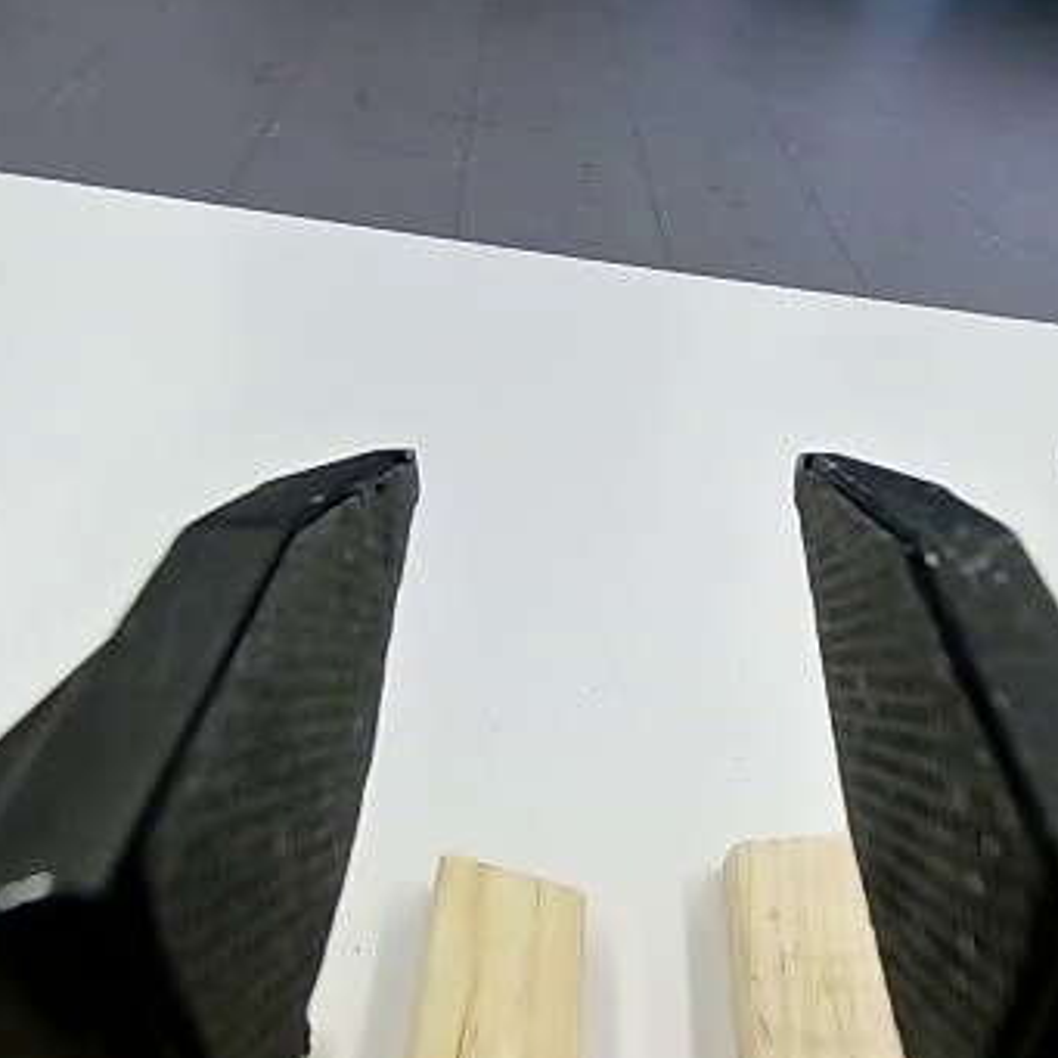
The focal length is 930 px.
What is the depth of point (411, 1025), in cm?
21.1
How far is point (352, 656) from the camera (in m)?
0.082
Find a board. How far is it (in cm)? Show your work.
Pixel: (497, 1019)
Edges: (420, 991), (580, 1011)
Apparent size = √((580 − 420)² + (1011 − 991)²) = 161 px
Physical size ≈ 3.5 cm
Distance = focal length × physical size / apparent size = 930 × 3.5 / 161 = 20.2 cm
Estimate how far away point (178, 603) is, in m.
0.065
